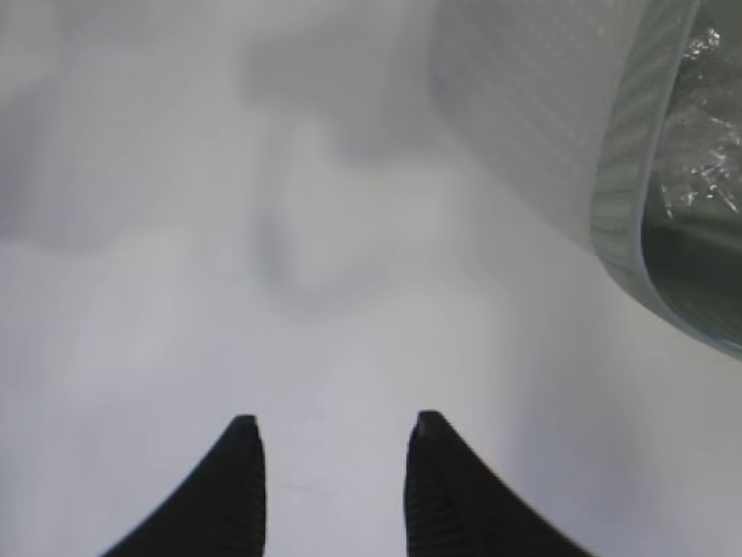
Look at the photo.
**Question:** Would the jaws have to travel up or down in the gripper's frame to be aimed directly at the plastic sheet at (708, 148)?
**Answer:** Up.

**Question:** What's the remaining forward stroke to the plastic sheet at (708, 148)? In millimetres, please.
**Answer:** 141 millimetres.

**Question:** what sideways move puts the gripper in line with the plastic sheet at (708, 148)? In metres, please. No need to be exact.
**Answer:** Right: 0.14 metres.

